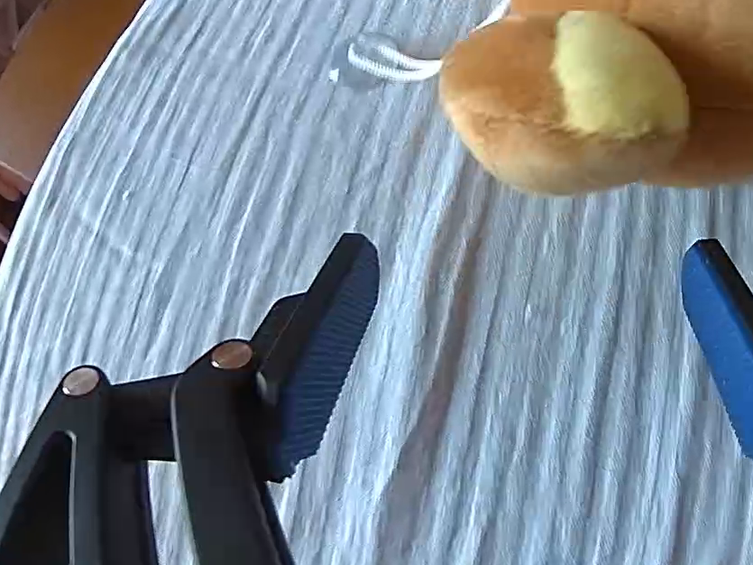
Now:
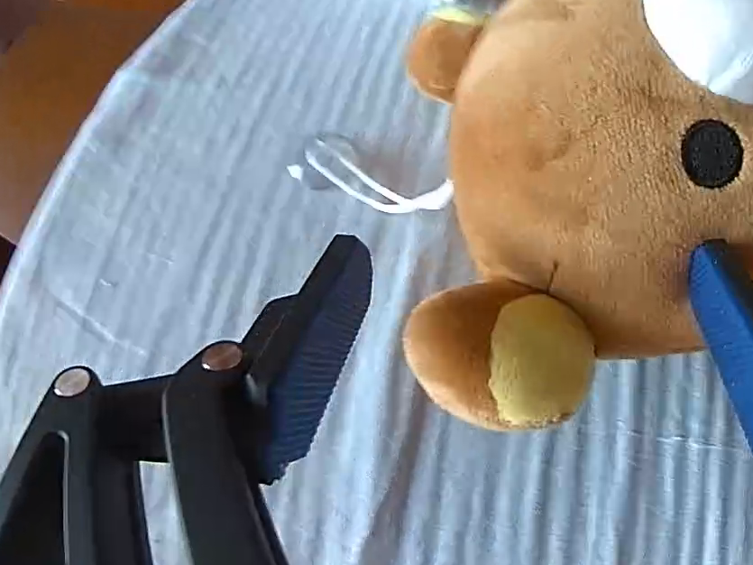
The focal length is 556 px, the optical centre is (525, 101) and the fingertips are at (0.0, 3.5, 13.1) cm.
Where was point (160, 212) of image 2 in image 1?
[188, 118]
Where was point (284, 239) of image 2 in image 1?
[317, 142]
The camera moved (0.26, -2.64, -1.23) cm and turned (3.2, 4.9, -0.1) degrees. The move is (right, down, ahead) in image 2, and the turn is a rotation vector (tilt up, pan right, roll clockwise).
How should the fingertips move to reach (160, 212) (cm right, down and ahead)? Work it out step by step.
In image 1: (188, 118)
Lens distortion: too large to triangulate
Depth by eye: about 17.3 cm
Right of the camera: about -13.7 cm
Down from the camera: about 4.2 cm
Offset = (right, down, depth) - fingertips = (-13.7, 4.2, 17.3) - (0.0, 3.5, 13.1) = (-13.7, 0.7, 4.2) cm
Between the fingers? no
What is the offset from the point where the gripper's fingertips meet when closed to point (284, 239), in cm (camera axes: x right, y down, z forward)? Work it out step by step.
In image 1: (317, 142)
Lens distortion: too large to triangulate
Depth by eye: about 17.5 cm
Right of the camera: about -8.3 cm
Down from the camera: about 4.8 cm
Offset = (right, down, depth) - fingertips = (-8.3, 4.8, 17.5) - (0.0, 3.5, 13.1) = (-8.3, 1.3, 4.4) cm
Between the fingers? no
